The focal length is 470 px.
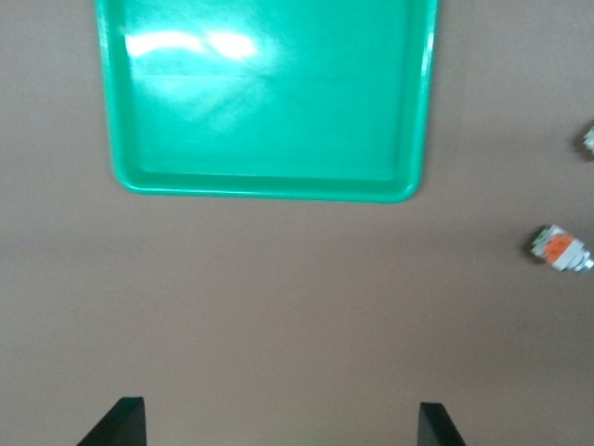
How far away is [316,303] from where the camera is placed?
57.9 centimetres

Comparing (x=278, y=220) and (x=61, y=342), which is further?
(x=61, y=342)

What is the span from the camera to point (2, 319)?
0.614m

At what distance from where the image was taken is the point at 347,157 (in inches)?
20.70

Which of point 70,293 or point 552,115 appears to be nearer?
point 552,115

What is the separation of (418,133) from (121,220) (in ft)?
1.174

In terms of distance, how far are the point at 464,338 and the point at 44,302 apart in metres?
0.543

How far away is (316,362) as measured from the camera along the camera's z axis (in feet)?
1.977

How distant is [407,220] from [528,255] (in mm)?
154

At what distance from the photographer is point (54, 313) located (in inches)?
23.89

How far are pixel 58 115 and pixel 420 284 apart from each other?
464mm

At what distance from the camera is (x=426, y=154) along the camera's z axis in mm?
519

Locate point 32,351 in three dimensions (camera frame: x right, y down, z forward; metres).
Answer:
(-0.358, 0.175, 0.626)

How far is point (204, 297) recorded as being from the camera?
58.6cm

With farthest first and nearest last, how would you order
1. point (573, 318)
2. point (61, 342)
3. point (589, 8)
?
point (61, 342), point (573, 318), point (589, 8)

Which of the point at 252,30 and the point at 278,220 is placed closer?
the point at 252,30

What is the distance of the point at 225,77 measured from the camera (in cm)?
51.2

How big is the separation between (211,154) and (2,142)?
0.241m

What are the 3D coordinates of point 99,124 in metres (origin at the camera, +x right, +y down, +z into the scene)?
(-0.221, -0.110, 0.534)

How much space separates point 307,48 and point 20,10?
0.302m

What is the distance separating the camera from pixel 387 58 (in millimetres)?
495

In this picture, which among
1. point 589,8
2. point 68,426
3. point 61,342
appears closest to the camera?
point 589,8

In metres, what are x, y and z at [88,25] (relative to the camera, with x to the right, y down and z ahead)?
(-0.220, -0.207, 0.507)
